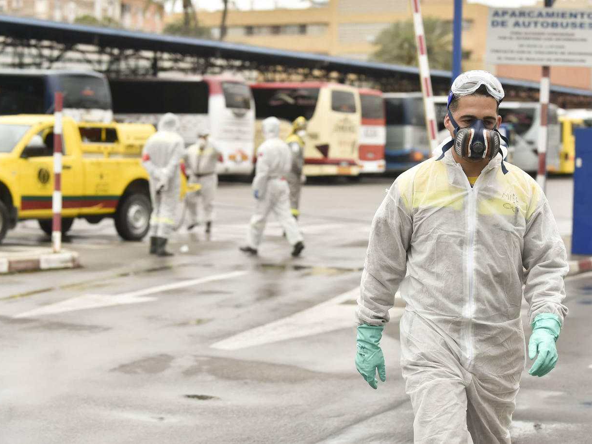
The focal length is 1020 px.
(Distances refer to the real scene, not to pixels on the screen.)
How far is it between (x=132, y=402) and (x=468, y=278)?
3096 mm

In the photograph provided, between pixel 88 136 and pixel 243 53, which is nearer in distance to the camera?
pixel 88 136

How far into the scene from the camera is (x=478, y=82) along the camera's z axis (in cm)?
366

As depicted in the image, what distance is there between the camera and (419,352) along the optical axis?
11.7 feet

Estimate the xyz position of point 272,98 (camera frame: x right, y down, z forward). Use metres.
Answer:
(-0.83, -4.45, 36.78)

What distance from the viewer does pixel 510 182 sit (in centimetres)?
372

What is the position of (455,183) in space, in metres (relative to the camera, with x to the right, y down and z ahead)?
(0.57, -0.14, 3.65)

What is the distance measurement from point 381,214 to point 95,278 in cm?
831

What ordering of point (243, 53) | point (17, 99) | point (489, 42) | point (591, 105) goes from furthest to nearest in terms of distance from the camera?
point (591, 105) > point (243, 53) > point (17, 99) > point (489, 42)

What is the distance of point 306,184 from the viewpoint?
115 ft

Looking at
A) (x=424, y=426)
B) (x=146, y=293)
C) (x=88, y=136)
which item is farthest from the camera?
(x=88, y=136)

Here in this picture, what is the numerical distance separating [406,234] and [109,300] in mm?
6685

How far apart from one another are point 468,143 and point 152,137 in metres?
10.7

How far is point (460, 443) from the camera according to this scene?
133 inches

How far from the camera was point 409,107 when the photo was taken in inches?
1578

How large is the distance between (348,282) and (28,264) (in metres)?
3.84

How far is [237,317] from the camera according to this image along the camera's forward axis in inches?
359

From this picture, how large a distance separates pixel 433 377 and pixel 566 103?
217 ft

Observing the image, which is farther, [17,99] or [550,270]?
[17,99]

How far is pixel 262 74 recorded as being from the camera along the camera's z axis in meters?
46.7

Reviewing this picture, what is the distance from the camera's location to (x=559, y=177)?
4359cm

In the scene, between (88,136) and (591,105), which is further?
(591,105)

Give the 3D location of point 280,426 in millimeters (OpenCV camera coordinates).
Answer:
(-87, 1124, 5590)
